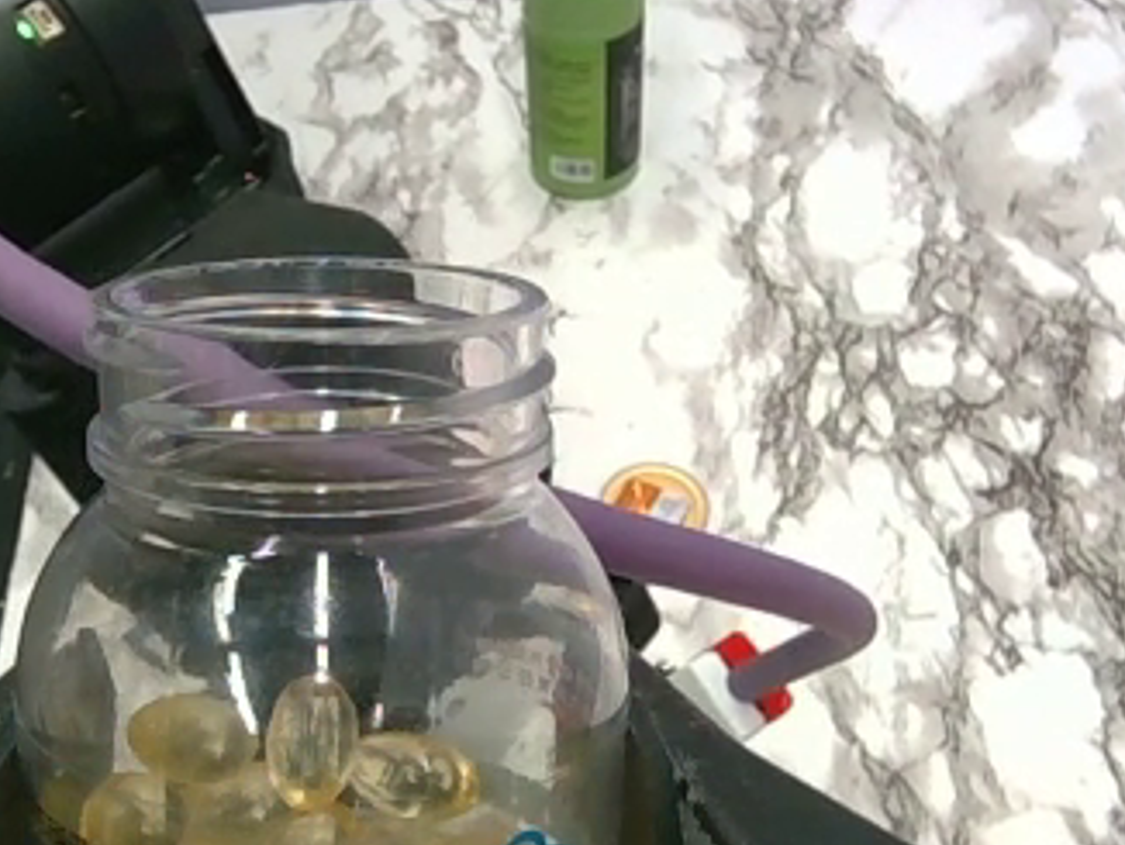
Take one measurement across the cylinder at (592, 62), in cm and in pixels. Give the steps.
Physical span ~ 4.8 cm
Opposite edges: (526, 62), (643, 62)
Apparent span = 643 - 526 = 117 px
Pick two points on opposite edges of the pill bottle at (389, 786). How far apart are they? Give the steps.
Physical span ~ 4.5 cm
Opposite edges: (32, 786), (619, 786)
Apparent span = 619 - 32 = 587 px
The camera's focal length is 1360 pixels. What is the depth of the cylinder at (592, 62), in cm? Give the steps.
Distance from the camera = focal length * physical span / apparent span = 1360 * 4.8 / 117 = 55.8 cm
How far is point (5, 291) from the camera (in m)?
0.19
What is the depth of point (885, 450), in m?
0.51
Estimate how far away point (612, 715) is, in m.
0.11
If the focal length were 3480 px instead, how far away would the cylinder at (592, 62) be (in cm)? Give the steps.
Distance from the camera = focal length * physical span / apparent span = 3480 * 4.8 / 117 = 142.8 cm
